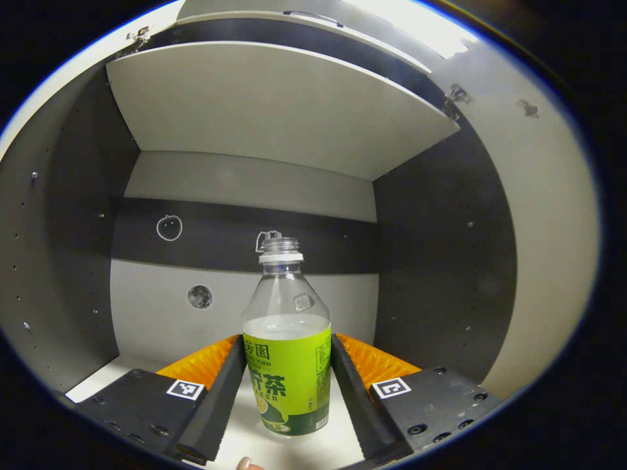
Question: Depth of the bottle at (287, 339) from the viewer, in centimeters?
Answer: 10.1

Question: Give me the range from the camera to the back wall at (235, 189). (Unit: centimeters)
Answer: 32.5

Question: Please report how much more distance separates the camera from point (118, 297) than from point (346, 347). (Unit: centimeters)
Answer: 9.6

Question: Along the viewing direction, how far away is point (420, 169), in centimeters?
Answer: 32.8

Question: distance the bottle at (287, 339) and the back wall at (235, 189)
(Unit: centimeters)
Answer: 29.6

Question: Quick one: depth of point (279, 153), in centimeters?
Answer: 34.8

